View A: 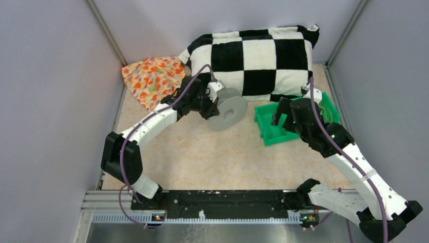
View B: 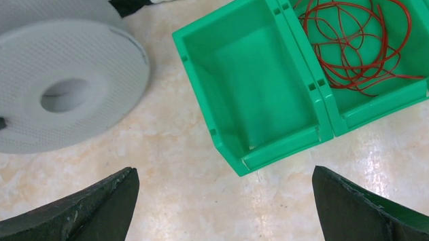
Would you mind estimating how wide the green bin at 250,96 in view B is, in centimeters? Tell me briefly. 11.9cm or so.
